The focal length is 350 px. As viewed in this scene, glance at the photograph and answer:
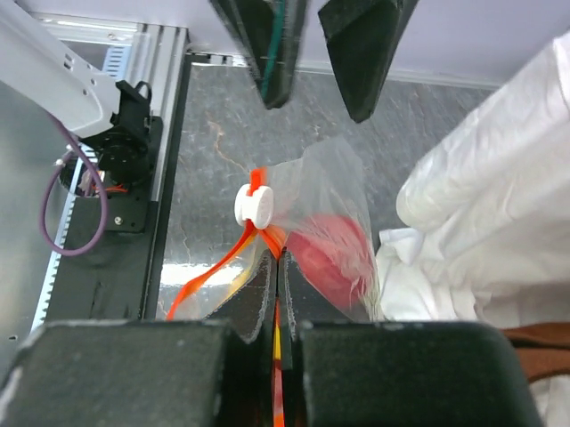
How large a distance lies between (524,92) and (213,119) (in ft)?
1.479

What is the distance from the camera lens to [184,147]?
1.829 ft

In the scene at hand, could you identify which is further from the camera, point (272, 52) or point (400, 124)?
point (400, 124)

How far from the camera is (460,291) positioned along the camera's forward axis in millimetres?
493

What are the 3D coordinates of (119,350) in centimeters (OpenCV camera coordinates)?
(-1.6, 1.3, 3.3)

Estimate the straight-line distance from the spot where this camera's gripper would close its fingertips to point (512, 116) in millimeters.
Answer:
223

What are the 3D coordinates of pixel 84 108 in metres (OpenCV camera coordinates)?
(-0.207, -0.110, 0.359)

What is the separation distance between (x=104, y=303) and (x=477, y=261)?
1.732 ft

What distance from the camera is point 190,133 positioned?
0.568 meters

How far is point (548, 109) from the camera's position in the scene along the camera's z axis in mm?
232

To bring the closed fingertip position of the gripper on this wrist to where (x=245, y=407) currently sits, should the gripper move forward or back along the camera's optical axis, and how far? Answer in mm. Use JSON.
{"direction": "back", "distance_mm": 94}

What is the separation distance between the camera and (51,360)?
0.106 ft

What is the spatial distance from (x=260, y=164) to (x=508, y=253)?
1.233ft

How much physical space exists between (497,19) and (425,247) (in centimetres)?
48.4

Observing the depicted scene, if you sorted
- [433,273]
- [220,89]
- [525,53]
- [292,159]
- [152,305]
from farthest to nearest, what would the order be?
[525,53]
[220,89]
[292,159]
[433,273]
[152,305]

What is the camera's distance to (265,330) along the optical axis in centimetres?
7.2

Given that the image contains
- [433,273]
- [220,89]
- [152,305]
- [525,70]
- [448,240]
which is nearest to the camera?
[525,70]

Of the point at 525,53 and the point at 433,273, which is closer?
the point at 433,273

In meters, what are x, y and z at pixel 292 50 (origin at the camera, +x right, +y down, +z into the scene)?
(0.004, -0.066, 0.140)

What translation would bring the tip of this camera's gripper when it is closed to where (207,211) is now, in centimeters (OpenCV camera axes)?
(-11.2, -2.5, 37.1)

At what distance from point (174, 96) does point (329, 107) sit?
27.2 cm

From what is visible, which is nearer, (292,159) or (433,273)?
(433,273)

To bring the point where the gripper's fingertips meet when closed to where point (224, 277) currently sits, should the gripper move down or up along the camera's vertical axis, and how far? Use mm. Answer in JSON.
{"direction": "down", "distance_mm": 67}

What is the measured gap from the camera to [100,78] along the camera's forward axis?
37.1 centimetres

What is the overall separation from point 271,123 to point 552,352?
1.569 feet

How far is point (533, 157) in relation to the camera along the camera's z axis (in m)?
0.270

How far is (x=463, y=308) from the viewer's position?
48.0cm
